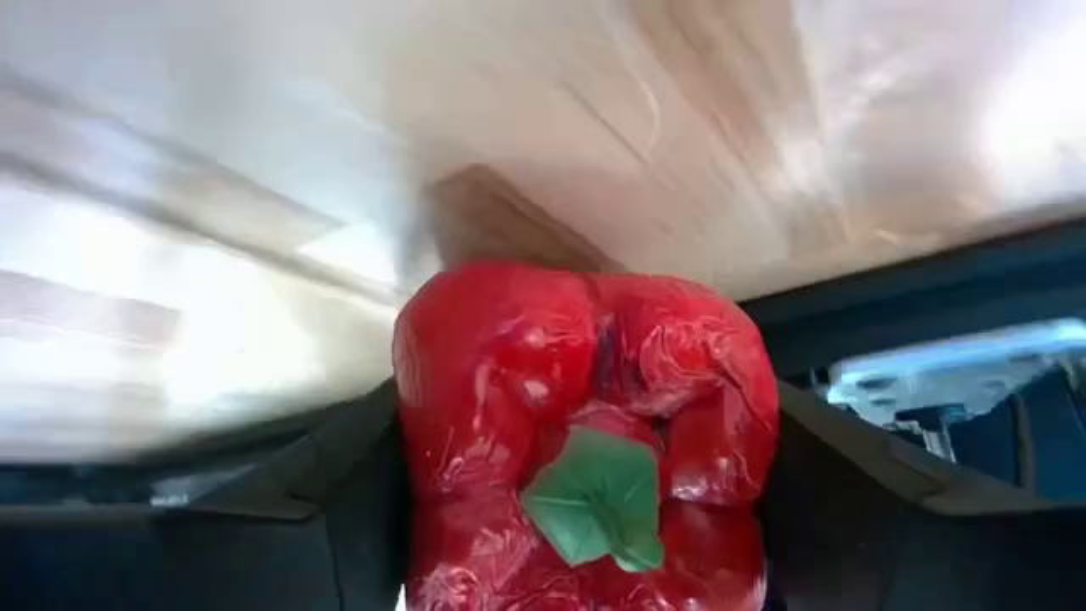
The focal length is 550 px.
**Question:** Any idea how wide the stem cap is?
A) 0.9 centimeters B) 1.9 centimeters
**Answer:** B)

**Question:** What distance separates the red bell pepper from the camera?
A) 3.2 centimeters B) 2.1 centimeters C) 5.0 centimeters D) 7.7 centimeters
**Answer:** D)

